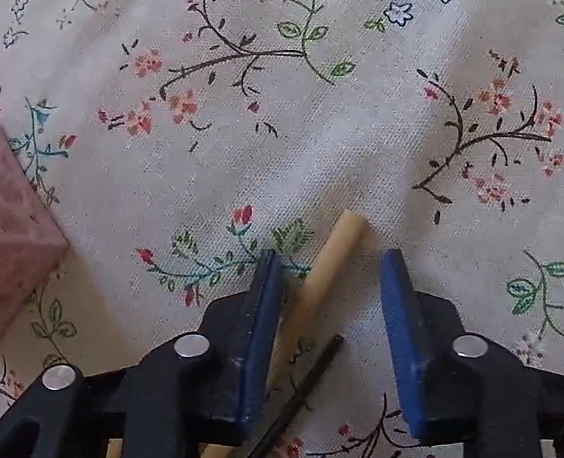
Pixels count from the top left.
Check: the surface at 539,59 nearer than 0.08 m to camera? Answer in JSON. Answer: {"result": false}
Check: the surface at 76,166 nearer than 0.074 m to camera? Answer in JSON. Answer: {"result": false}
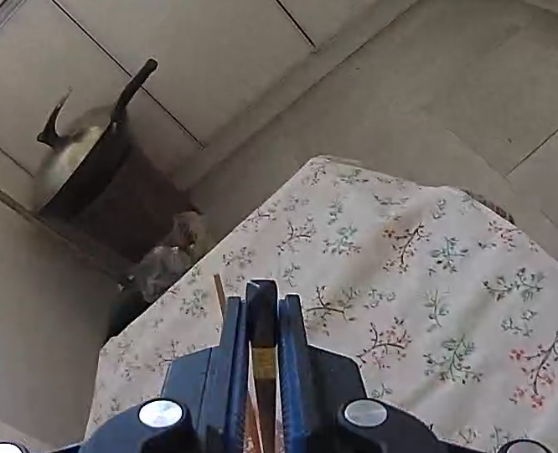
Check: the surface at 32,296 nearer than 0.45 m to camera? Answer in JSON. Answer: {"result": false}
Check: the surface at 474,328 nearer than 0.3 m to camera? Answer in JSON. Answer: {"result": false}
